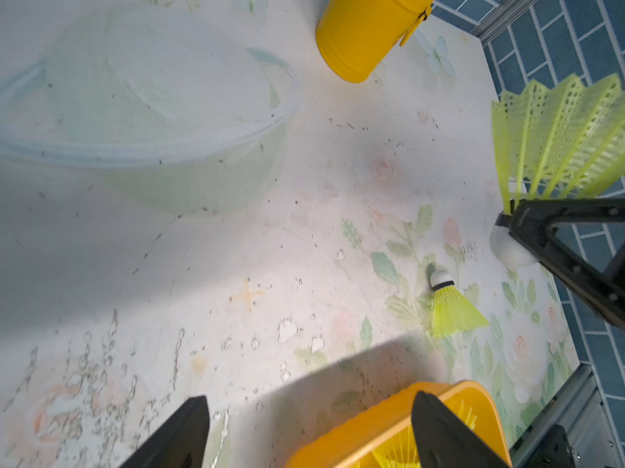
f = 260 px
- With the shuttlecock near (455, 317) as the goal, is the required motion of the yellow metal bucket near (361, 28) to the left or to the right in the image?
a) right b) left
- a)
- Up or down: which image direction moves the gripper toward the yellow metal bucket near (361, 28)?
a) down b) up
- b)
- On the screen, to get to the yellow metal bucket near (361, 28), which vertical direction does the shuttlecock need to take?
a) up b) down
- a)
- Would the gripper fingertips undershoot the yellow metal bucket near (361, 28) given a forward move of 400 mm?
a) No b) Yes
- a)
